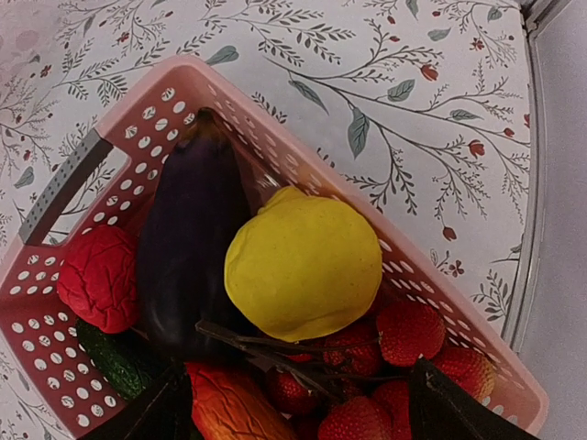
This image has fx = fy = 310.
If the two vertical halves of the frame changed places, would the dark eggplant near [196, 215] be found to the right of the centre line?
yes

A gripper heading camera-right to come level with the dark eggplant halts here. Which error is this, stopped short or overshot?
overshot

